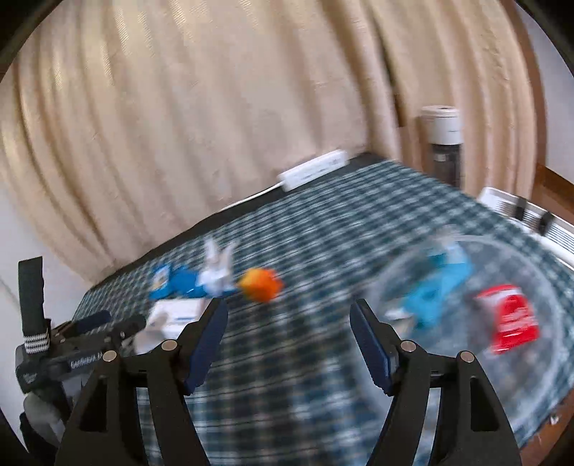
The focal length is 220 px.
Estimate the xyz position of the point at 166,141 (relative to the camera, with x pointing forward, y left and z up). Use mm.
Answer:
(444, 299, 251)

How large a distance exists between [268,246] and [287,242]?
3.7cm

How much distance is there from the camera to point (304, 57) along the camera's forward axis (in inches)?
15.01

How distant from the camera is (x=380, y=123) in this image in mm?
479

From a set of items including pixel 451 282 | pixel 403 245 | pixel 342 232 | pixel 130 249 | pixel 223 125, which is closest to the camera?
pixel 451 282

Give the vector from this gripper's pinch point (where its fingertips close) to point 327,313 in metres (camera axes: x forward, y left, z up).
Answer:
(0.114, -0.045, -0.045)

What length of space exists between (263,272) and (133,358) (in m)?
0.232

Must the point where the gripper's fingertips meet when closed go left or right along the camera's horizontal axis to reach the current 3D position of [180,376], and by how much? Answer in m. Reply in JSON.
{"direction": "left", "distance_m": 0.039}

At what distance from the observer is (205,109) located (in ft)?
1.408

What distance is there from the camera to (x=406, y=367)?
6.1cm

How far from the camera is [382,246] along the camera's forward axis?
29.0cm

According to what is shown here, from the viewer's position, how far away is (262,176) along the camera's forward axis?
57.3 cm

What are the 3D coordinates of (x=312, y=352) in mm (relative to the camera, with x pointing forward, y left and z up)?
(211, -26, -114)

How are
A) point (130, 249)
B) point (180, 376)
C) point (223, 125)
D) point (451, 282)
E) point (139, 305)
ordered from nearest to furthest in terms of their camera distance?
point (180, 376) → point (451, 282) → point (139, 305) → point (223, 125) → point (130, 249)

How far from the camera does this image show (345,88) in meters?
0.468

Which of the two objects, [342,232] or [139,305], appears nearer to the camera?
[342,232]

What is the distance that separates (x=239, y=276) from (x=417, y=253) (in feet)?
0.884

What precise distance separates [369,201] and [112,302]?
689 mm

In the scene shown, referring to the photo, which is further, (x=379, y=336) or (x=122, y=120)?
(x=122, y=120)

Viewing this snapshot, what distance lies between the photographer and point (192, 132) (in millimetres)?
450

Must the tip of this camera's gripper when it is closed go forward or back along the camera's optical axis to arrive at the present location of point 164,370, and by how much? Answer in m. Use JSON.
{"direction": "back", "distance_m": 0.071}

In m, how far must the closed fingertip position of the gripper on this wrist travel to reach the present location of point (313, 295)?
0.148

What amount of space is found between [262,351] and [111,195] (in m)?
0.576

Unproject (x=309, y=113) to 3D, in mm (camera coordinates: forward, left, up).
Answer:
(493, -56, 331)

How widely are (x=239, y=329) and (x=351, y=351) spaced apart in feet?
0.480

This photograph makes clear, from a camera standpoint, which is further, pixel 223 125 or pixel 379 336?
pixel 223 125

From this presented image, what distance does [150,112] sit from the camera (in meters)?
0.391
